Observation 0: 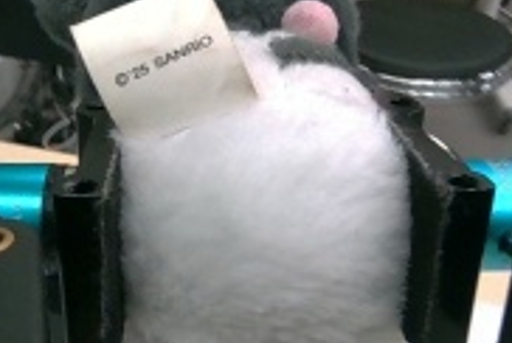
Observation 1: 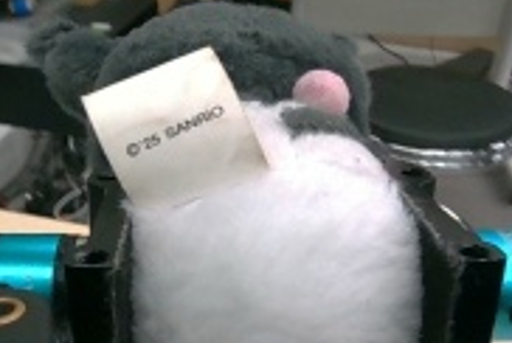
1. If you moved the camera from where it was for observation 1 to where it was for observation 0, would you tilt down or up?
Down.
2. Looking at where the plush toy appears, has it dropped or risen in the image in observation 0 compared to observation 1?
Risen.
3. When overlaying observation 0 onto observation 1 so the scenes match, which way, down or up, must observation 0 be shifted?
Down.
